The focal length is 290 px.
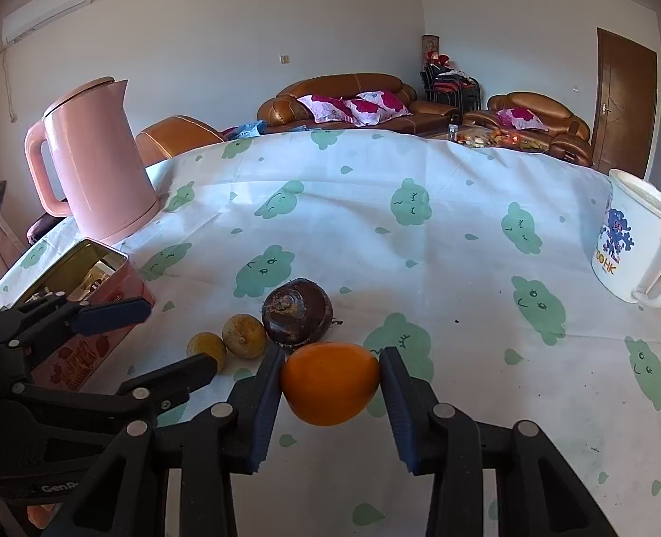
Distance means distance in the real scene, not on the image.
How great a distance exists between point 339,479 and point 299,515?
0.026m

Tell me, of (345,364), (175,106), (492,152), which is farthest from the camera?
(175,106)

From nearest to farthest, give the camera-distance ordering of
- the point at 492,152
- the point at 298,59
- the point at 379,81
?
the point at 492,152 → the point at 298,59 → the point at 379,81

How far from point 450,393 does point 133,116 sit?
2.577 metres

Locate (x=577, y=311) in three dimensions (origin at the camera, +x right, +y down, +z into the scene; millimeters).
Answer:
(188, 31, 161)

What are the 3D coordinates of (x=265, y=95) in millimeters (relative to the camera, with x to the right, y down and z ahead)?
(-603, -1637, 2349)

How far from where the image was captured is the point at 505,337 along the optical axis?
15.7 centimetres

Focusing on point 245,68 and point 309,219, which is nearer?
point 309,219

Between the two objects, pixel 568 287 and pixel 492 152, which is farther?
pixel 492 152

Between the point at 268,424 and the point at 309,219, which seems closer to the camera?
the point at 268,424

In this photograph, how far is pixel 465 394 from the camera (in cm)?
13.3

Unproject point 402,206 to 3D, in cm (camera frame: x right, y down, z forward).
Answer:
(7.5, -6.5, 29.3)

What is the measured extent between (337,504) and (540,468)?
3.59 inches

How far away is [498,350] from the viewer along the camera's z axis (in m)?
0.151

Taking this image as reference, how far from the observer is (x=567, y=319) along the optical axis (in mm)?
158

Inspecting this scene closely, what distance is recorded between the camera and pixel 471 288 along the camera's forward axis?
0.635 feet

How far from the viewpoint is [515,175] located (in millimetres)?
260

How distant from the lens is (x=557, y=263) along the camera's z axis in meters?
0.206

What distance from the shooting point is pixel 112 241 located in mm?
319

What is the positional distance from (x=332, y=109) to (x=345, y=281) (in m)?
2.309

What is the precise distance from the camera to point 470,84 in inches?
115.16

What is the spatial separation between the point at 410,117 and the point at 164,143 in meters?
2.314

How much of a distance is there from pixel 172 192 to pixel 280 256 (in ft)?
0.888
